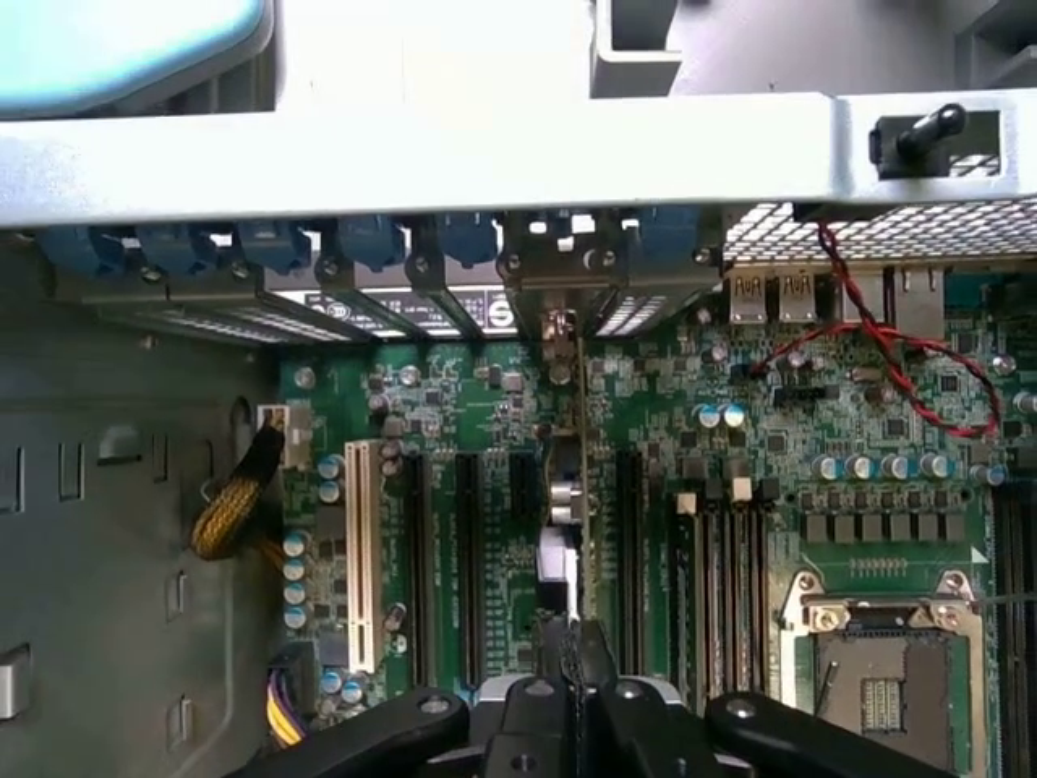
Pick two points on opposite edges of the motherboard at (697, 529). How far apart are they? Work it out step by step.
True span ≈ 28.2 cm
Edge pixels: (285, 529), (1016, 529)
Span in pixels = 1016 - 285 = 731 px
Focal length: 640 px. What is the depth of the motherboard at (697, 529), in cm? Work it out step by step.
Distance = focal length * true span / span in pixels = 640 * 28.2 / 731 = 24.7 cm
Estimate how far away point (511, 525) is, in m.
0.25
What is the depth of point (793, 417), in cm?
24.6
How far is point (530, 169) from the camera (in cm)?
9.7
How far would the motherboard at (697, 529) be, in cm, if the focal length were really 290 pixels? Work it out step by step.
Distance = focal length * true span / span in pixels = 290 * 28.2 / 731 = 11.2 cm
